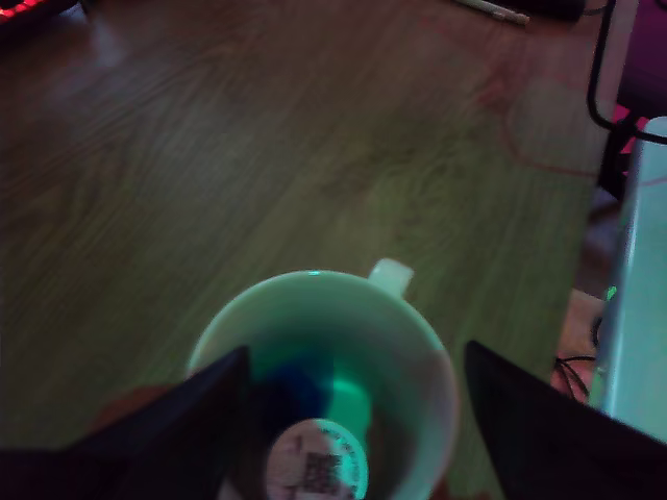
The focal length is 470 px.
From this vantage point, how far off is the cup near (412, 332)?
160 mm
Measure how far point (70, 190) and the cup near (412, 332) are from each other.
219 mm
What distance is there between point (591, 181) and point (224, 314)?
273 mm
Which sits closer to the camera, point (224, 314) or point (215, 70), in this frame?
Point (224, 314)
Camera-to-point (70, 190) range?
271 mm
